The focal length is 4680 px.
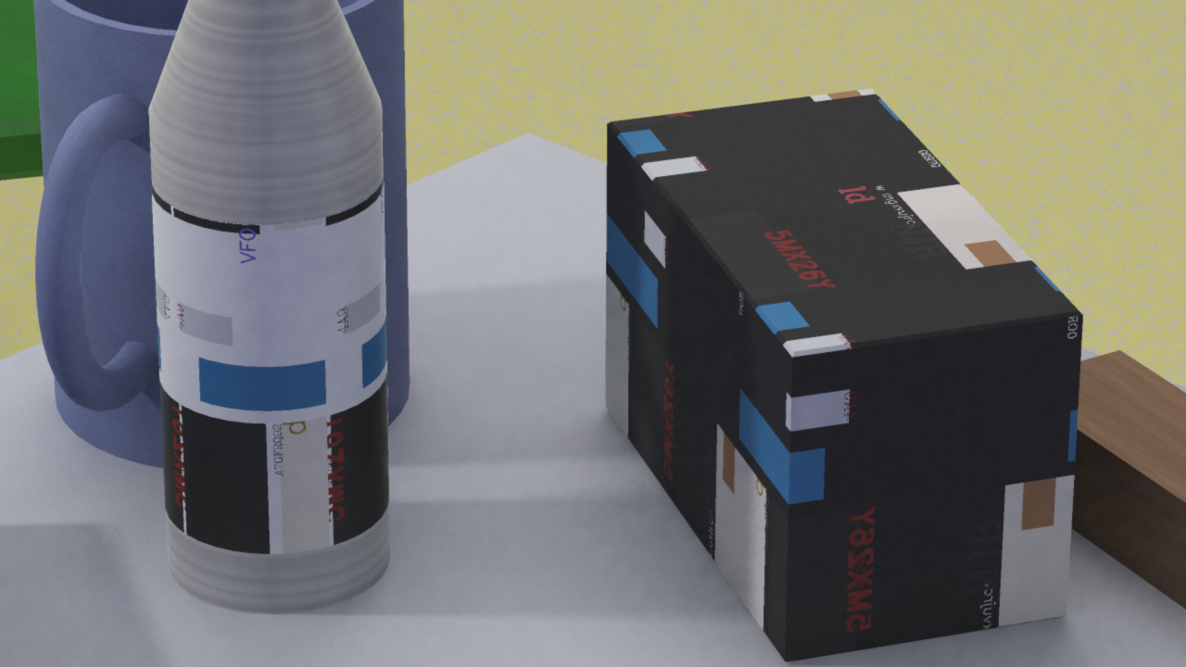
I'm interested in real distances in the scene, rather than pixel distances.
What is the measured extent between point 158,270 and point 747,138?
0.146 meters

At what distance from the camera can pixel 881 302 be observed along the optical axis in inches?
38.86

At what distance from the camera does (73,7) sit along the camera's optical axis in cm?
104.1

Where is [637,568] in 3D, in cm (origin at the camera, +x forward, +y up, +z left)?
(103.6, -5.2, -1.0)

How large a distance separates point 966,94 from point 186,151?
233.8cm

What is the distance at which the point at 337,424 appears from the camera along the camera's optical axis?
1002mm

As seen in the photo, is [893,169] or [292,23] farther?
[893,169]

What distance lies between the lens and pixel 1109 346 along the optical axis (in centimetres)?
293.1

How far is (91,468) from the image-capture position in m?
1.077

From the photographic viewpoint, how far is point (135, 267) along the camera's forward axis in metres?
1.056

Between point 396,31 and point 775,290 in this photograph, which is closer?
point 775,290

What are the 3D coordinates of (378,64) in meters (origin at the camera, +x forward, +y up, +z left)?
(1.054, 0.061, 0.048)

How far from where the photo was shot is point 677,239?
3.383 ft

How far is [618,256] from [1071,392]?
0.132 meters

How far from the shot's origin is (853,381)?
0.973 metres

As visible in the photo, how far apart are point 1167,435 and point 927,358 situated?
8.7cm
